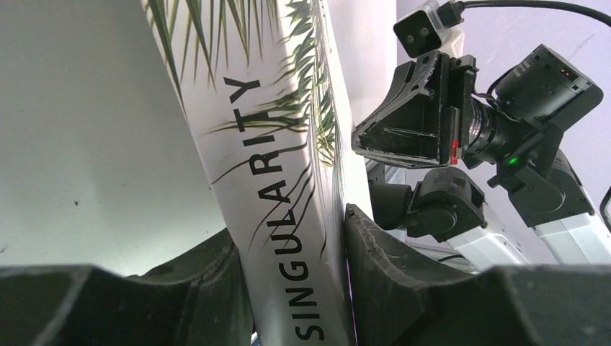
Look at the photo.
Operator: Range to the point at [145, 256]? Use a full sentence.
Robot: The z-distance from the camera to the point at [145, 256] is 0.165 metres.
Operator: Range to the point at [415, 104]? Use a full sentence.
Robot: The z-distance from the camera to the point at [415, 104] is 0.262 metres.
Operator: Range to the point at [536, 32]? Use a full sentence.
Robot: The z-distance from the camera to the point at [536, 32] is 0.548 metres.
Operator: Range to the point at [440, 91]? Use a full sentence.
Robot: The z-distance from the camera to the point at [440, 91] is 0.264 metres.
Operator: Range to the point at [125, 115]? Use a full sentence.
Robot: The z-distance from the camera to the point at [125, 115] is 0.150 metres.
Operator: Range to the point at [59, 44]? Use a full sentence.
Robot: The z-distance from the camera to the point at [59, 44] is 0.125 metres.
Operator: In the actual world, the point at [141, 48] is how far from the point at [415, 104]? Use a full sentence.
Robot: The 3D distance between the point at [141, 48] and the point at [415, 104] comes to 0.206 metres.
